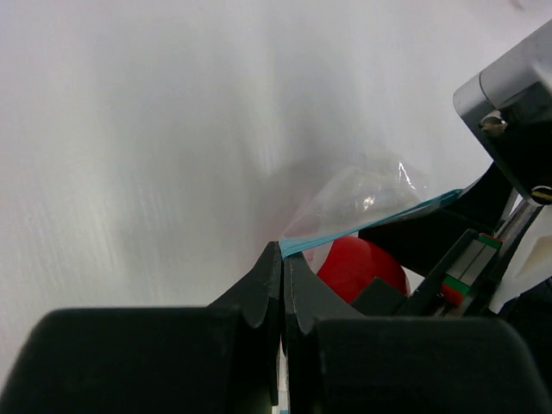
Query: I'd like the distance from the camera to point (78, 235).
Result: About 200 millimeters.
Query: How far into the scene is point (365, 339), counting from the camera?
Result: About 32 millimeters.
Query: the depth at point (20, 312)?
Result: About 190 millimeters.
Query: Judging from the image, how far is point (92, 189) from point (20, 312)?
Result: About 80 millimeters.
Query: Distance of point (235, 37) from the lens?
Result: About 231 millimeters.
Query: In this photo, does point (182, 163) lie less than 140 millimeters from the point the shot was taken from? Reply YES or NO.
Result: NO.
